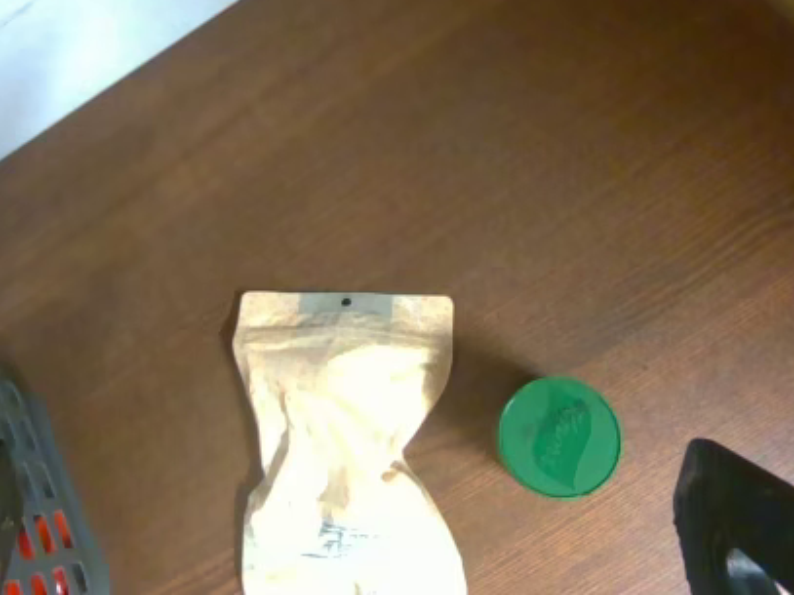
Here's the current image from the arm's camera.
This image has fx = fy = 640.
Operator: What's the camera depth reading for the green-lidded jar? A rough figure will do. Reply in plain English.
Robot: About 14 inches.
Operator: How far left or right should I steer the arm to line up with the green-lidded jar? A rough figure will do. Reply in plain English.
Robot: My estimate is 4 inches to the right.
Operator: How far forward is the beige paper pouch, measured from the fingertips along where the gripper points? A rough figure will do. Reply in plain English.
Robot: 11 inches along the approach axis.
